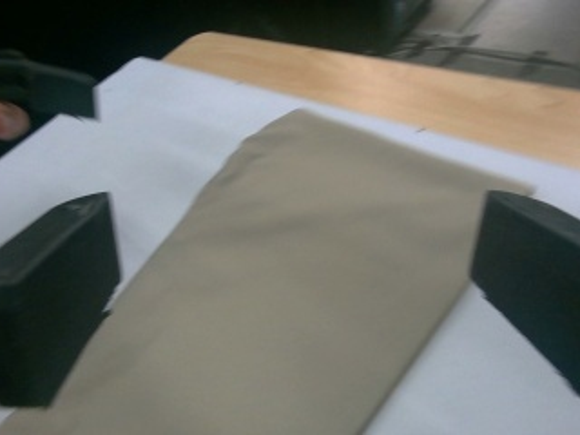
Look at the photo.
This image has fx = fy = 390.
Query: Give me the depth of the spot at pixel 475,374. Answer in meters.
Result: 0.187
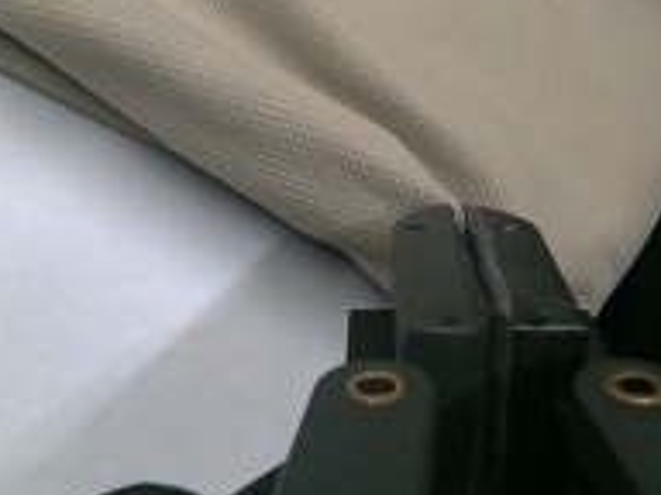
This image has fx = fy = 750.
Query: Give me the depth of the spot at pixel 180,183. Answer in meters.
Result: 0.106
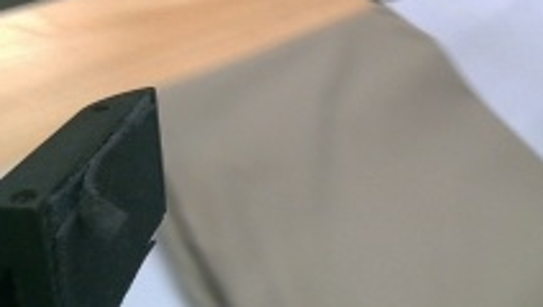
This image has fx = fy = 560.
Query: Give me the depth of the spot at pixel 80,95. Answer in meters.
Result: 0.274
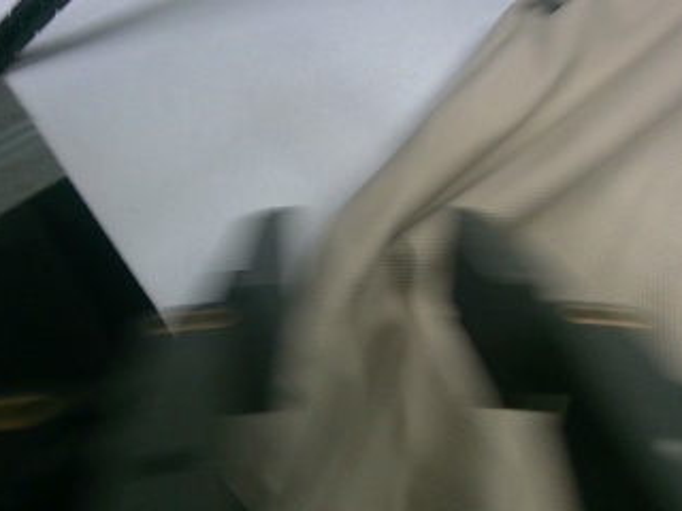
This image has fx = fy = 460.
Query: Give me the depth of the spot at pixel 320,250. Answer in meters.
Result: 0.134
